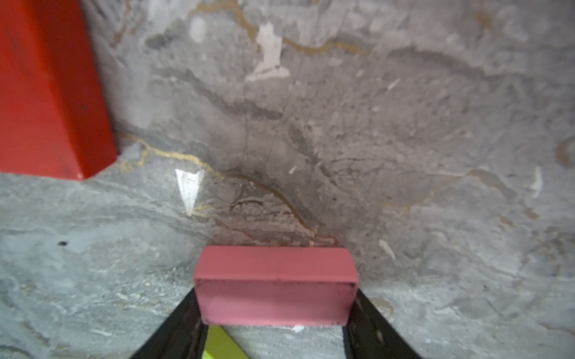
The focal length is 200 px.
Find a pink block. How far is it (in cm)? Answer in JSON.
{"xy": [258, 286], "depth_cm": 7.2}
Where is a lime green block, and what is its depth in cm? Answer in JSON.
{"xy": [222, 348], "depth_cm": 10.6}
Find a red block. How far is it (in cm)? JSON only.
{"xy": [57, 140], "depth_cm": 5.1}
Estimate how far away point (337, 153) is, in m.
0.07
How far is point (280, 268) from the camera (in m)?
0.07
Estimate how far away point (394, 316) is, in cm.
10.7
